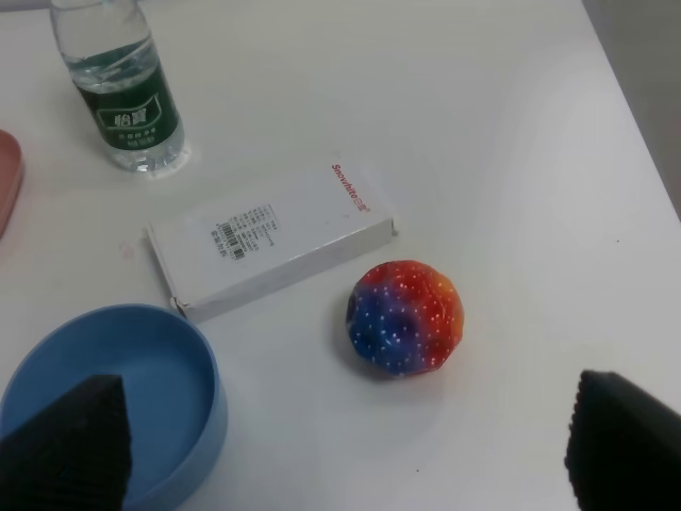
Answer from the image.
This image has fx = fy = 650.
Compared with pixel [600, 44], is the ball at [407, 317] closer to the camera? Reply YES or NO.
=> YES
